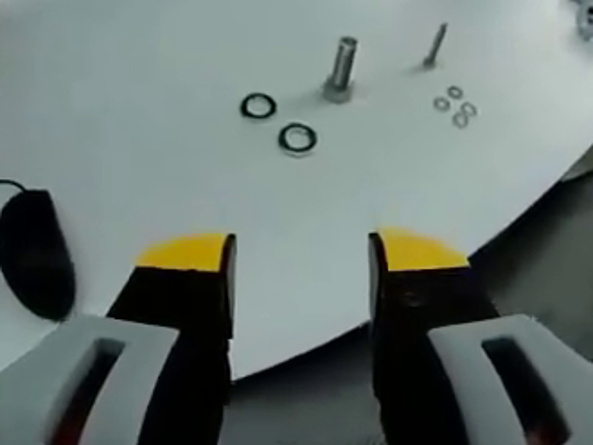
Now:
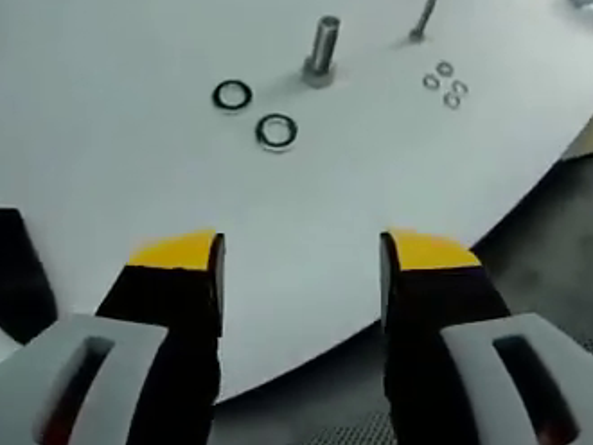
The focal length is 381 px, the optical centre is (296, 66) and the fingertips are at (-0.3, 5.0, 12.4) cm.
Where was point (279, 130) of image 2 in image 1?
[300, 138]
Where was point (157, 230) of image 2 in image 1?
[175, 226]
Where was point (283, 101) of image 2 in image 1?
[304, 113]
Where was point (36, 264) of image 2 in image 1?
[62, 244]
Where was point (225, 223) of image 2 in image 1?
[241, 223]
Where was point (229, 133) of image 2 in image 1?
[252, 139]
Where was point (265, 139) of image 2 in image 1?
[286, 144]
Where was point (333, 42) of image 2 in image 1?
[351, 60]
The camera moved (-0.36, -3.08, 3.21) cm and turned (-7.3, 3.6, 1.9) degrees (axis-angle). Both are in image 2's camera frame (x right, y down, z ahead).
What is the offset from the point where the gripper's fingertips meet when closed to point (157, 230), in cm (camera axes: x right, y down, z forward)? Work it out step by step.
Match in image 1: (175, 226)
Lens distortion: too large to triangulate
Depth: about 24.8 cm
Right of the camera: about -10.3 cm
Down from the camera: about 12.0 cm
From the fingertips = (right, down, depth) - fingertips = (-10.3, 12.0, 24.8) - (-0.3, 5.0, 12.4) = (-10.0, 7.0, 12.4) cm
Would closing now pinch that exact spot? no
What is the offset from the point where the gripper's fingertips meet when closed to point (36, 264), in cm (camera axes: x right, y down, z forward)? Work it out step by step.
Match in image 1: (62, 244)
Lens distortion: too large to triangulate
Depth: about 20.4 cm
Right of the camera: about -19.2 cm
Down from the camera: about 14.6 cm
From the fingertips = (right, down, depth) - fingertips = (-19.2, 14.6, 20.4) - (-0.3, 5.0, 12.4) = (-18.9, 9.6, 8.0) cm
Would closing now pinch that exact spot? no
